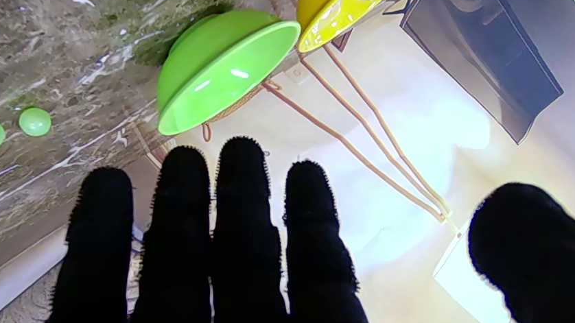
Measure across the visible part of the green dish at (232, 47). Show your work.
Physical size ≈ 11.2 cm
Edges: (158, 106), (275, 16)
Size in the image = √((275 − 158)² + (106 − 16)²) = 148 px
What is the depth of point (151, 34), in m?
0.274
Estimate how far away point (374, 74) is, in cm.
87.5
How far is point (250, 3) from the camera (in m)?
0.333
